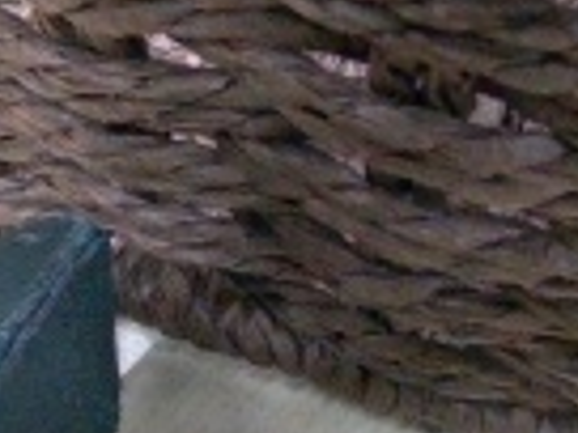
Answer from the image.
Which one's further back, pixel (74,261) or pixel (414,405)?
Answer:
pixel (414,405)
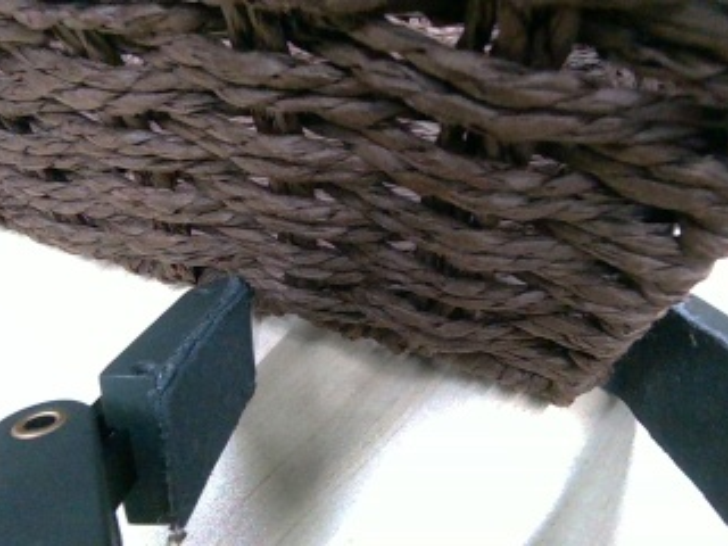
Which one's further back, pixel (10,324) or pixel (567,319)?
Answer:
pixel (10,324)
